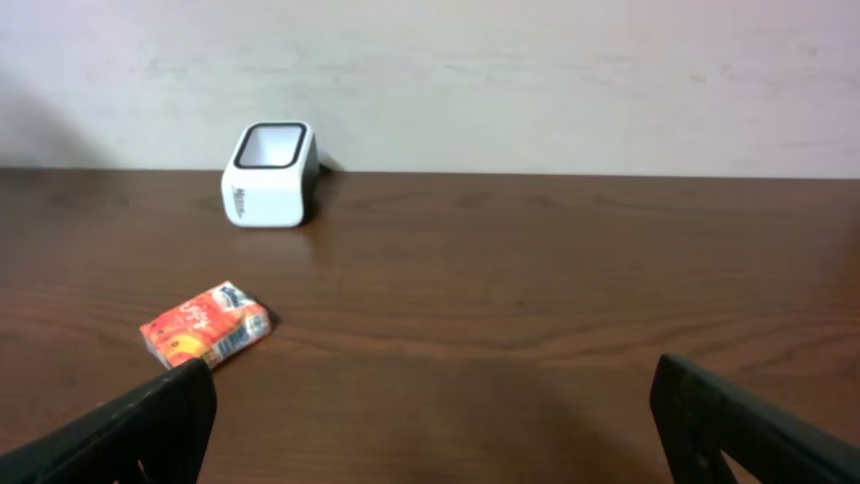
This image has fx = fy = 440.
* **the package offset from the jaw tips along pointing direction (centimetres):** 19
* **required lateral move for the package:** left
